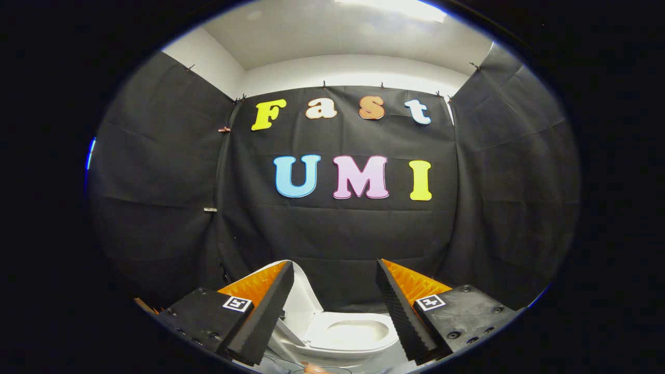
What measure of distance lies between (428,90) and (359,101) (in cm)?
83.4

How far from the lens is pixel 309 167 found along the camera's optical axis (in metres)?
1.08

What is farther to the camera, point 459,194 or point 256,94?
point 256,94

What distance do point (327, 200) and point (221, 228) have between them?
0.80 meters

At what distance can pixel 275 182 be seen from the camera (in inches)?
41.93

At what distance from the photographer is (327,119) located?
3.978ft

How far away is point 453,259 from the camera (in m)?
0.86

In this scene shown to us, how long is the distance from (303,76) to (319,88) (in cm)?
41.0

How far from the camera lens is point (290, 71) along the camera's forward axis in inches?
59.15

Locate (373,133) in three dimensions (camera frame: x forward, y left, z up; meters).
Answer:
(1.153, -0.270, 0.504)

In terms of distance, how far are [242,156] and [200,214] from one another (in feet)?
1.91

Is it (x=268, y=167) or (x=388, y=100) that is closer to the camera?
(x=268, y=167)

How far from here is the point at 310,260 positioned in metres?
0.96

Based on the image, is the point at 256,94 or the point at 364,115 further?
the point at 256,94

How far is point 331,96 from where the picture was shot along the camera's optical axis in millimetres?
1294

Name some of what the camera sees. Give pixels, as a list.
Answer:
- small white toilet [353,335]

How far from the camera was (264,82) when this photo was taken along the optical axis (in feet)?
4.87

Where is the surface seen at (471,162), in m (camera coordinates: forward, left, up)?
(0.891, -0.939, 0.248)
